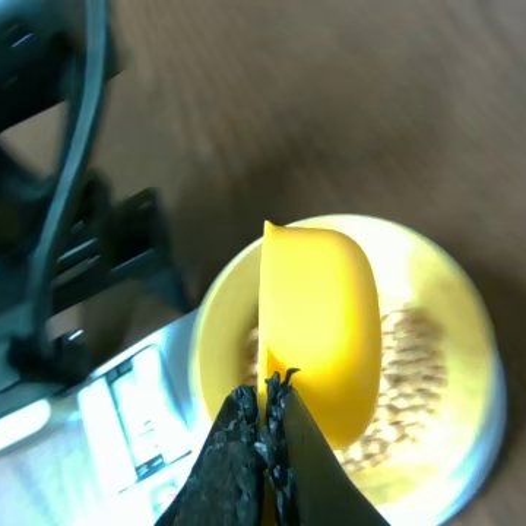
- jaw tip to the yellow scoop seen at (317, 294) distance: 4 cm
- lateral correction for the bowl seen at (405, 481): right
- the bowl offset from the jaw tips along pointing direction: 5 cm
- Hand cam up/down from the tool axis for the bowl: down
